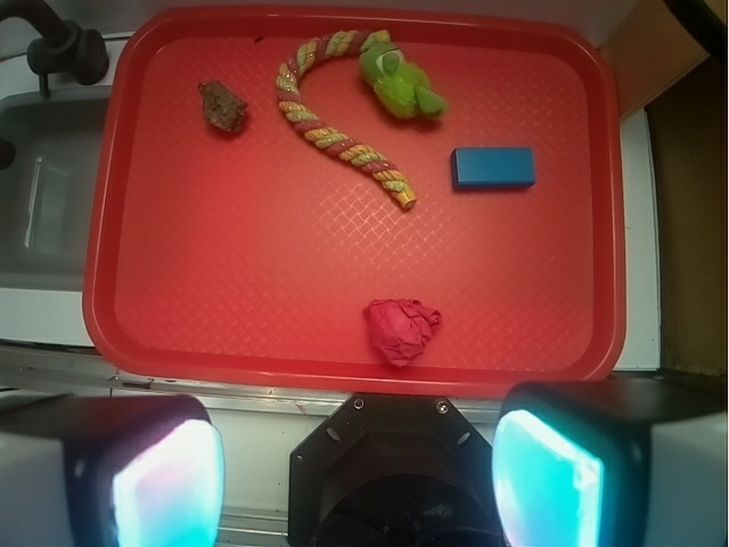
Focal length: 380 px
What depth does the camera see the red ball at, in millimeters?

254 mm

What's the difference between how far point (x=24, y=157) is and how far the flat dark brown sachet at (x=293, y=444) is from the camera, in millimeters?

flat dark brown sachet not found

